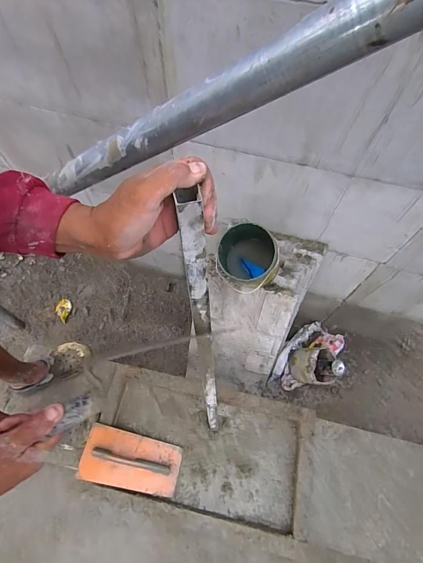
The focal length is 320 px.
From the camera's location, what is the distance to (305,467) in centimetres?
103.7

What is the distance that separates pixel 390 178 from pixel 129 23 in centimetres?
69.4

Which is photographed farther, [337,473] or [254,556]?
[254,556]

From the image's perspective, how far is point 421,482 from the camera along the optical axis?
1071 millimetres

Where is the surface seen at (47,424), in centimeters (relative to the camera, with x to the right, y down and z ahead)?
(-20.7, 17.8, 40.9)

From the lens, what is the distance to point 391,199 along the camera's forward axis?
838 mm

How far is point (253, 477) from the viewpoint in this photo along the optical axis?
105.3cm

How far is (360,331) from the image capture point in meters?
1.606

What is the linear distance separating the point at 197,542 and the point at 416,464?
87.6 centimetres

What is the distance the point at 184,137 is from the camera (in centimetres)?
35.9

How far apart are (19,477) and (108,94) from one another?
829mm

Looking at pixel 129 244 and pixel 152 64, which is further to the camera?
pixel 152 64

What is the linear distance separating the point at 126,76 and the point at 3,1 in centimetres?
29.9

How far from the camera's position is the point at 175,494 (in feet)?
3.384

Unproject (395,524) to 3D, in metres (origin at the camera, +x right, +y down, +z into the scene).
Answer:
(0.557, 0.734, 1.026)

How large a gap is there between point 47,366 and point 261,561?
3.637 feet

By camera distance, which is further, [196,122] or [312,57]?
[196,122]

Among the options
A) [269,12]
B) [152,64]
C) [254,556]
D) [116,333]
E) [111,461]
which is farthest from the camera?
[116,333]

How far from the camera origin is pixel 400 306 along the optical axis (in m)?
1.298

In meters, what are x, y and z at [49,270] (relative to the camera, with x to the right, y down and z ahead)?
(-0.944, -0.074, 1.838)

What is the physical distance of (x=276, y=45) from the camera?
0.251m

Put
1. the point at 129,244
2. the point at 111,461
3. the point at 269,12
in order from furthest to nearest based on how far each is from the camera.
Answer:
the point at 111,461 → the point at 269,12 → the point at 129,244

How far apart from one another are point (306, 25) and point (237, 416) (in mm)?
1102
